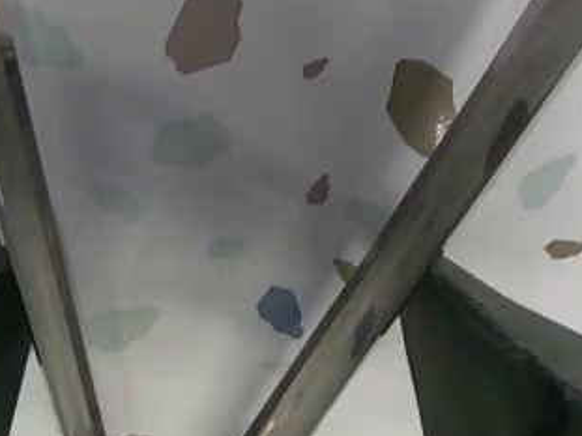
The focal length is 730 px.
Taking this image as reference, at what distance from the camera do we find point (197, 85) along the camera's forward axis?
0.129 m

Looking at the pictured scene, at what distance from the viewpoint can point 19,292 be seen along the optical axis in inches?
5.28

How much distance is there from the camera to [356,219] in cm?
14.8

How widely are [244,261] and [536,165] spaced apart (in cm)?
6.1

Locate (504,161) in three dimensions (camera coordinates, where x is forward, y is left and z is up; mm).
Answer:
(141, -41, 11)

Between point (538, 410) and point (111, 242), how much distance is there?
9.3 cm

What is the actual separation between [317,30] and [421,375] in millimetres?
63

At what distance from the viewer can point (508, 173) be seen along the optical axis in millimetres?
143

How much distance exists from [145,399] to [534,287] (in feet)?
0.304

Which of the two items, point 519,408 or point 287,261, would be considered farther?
point 287,261

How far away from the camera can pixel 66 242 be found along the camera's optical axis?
5.84 inches

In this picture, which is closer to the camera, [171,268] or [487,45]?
[487,45]

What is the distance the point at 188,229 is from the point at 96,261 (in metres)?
0.021

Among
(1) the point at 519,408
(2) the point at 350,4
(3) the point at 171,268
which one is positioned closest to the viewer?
(1) the point at 519,408

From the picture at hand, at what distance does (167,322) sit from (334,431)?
0.053 metres

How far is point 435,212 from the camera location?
0.147 metres

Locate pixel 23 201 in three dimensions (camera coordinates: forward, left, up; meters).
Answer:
(0.142, 0.053, 0.003)

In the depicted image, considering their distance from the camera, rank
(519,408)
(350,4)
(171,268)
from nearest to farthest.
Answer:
(519,408)
(350,4)
(171,268)

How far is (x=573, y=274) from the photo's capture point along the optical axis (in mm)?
159

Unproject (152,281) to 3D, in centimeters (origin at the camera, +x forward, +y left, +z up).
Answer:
(15.6, 2.9, -1.3)

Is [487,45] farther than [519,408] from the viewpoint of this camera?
Yes

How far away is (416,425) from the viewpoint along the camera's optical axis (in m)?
0.186

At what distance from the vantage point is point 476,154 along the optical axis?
0.140 metres
